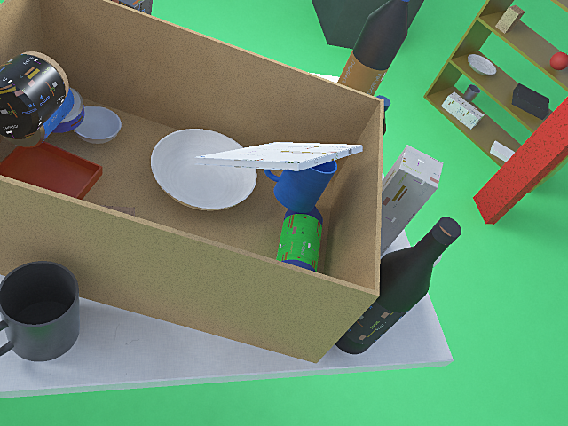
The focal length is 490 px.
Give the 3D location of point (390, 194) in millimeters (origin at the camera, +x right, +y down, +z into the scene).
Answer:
(179, -30, 826)

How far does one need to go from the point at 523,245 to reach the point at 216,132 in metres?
1.690

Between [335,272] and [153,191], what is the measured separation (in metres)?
0.345

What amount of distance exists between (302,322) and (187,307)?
0.527 ft

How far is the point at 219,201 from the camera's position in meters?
0.882

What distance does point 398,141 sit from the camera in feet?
7.585

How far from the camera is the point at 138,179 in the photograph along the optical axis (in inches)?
34.12

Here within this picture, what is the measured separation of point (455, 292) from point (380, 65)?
3.643 feet

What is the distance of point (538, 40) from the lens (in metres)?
2.298

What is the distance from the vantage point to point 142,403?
1.285m

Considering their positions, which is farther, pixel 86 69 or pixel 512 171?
pixel 512 171

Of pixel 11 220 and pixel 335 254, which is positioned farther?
pixel 335 254

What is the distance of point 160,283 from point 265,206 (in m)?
0.316

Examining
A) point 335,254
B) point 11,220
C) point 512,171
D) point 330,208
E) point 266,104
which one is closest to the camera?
point 11,220

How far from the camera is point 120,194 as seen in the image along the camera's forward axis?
2.743 feet

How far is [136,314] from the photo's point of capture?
721 mm

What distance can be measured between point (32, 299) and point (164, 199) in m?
0.271

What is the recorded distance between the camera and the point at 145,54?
852mm

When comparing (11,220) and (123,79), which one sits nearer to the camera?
(11,220)

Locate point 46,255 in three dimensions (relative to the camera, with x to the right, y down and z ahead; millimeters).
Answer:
(-307, 55, 638)

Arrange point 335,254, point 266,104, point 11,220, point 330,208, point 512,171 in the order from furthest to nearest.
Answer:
point 512,171 → point 330,208 → point 266,104 → point 335,254 → point 11,220

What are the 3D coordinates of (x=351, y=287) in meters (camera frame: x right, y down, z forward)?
(0.080, 0.089, 0.591)

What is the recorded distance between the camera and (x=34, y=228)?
59.7 cm
